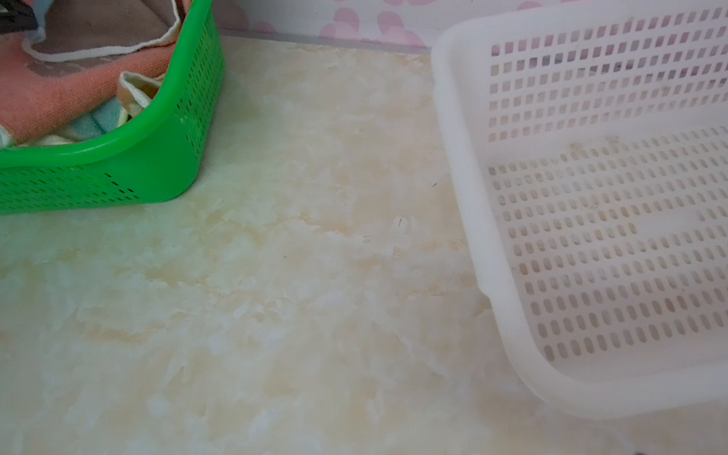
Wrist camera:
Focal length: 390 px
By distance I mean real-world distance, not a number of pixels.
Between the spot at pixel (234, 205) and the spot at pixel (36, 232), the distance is 0.18 meters.
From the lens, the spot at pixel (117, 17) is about 0.38 meters away.
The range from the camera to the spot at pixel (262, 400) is 0.28 meters.
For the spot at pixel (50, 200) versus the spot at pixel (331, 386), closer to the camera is the spot at pixel (331, 386).
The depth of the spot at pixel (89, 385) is 0.31 meters.
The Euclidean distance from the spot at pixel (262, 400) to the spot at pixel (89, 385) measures 0.13 meters.
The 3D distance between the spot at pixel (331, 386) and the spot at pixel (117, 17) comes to 0.34 meters.
